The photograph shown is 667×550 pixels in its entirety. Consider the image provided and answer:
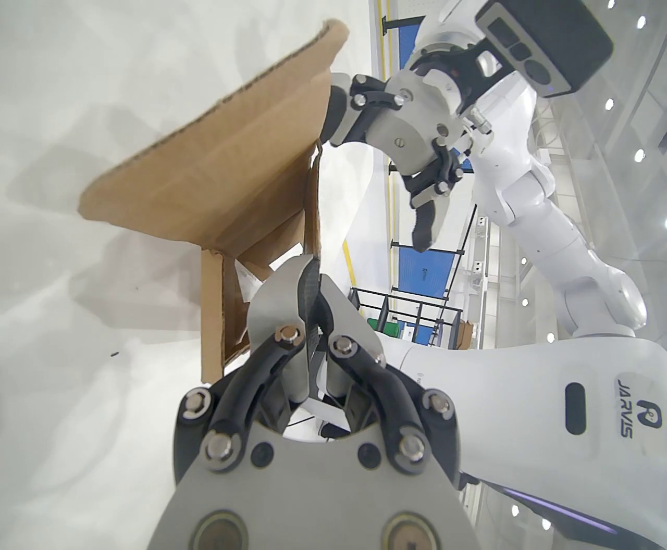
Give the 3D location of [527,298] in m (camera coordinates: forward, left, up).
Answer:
(4.102, -3.548, -0.331)

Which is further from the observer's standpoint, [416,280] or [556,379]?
[416,280]

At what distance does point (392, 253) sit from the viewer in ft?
13.64

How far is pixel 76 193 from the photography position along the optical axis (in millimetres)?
119

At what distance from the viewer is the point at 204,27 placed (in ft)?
0.52

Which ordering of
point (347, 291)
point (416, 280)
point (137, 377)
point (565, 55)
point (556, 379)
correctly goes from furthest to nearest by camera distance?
point (416, 280)
point (347, 291)
point (556, 379)
point (137, 377)
point (565, 55)

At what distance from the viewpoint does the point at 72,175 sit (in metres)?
0.12

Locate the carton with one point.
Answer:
(234, 172)

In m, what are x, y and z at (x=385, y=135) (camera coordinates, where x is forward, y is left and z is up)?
(0.196, -0.053, 0.115)

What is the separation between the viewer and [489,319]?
4823 millimetres

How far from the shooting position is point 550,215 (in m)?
0.40

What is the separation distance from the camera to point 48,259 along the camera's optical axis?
4.45 inches

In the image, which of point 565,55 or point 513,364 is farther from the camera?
point 513,364

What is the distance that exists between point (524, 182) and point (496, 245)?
532.4 centimetres

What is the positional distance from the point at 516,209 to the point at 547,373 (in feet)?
0.86

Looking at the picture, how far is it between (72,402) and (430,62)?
1.144 feet

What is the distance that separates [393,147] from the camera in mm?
201

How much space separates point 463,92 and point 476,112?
0.04 metres
